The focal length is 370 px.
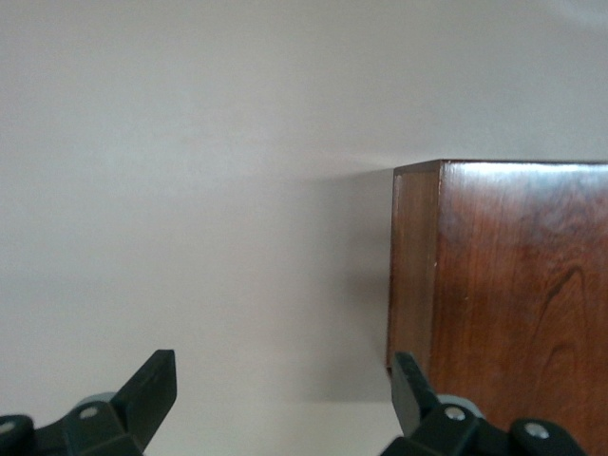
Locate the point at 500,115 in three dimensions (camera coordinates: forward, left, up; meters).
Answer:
(0.592, -0.313, 0.189)

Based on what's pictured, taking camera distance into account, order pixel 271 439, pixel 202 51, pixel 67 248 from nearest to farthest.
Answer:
pixel 202 51, pixel 67 248, pixel 271 439

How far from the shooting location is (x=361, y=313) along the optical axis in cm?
63.3

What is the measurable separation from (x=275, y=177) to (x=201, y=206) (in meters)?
0.13

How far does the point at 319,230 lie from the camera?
0.61m

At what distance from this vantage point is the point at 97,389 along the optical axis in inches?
25.52

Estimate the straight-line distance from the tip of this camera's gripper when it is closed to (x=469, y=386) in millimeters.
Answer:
345

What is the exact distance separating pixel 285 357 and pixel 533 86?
60.8 cm

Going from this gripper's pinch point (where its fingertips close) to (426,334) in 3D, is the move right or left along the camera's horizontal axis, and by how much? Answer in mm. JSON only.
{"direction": "right", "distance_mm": 150}

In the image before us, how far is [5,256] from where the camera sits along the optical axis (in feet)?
2.03

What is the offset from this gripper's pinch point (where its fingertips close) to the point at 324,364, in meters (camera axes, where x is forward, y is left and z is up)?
(0.480, -0.041, -0.170)

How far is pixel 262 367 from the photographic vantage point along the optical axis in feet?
2.12

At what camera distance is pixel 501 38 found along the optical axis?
0.58 metres

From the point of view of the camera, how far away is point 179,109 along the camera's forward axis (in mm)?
589

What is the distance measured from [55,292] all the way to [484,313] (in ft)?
2.18

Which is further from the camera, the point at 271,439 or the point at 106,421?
the point at 271,439

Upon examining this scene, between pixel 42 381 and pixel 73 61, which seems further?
pixel 42 381

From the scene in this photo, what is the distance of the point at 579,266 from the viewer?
40.3 centimetres

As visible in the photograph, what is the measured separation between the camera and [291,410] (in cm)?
65.5

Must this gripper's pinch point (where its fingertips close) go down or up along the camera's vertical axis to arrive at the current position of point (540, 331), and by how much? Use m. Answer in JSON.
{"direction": "down", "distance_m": 0.050}

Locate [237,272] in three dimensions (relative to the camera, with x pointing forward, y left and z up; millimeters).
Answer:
(624, 118, -68)

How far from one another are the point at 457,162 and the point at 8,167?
685 mm

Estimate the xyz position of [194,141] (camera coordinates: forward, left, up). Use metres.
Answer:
(0.596, 0.183, 0.148)

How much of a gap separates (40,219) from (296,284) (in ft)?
1.45

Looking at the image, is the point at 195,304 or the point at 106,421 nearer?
the point at 106,421

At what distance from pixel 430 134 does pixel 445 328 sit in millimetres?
327

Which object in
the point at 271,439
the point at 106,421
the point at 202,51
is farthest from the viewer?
the point at 271,439
